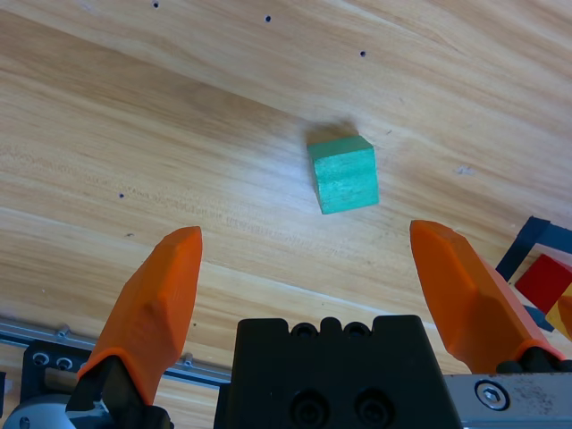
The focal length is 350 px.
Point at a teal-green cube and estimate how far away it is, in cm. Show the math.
Position in the image: (344, 161)
Edges: (339, 140), (353, 208)
Size in pixels = sqrt((353 - 339)^2 + (208 - 140)^2) = 69 px
Physical size: about 4.9 cm
Depth = focal length * physical size / size in pixels = 350 * 4.9 / 69 = 24.9 cm
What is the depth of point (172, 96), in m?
0.244
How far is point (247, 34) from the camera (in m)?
0.230
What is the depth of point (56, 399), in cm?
32.5
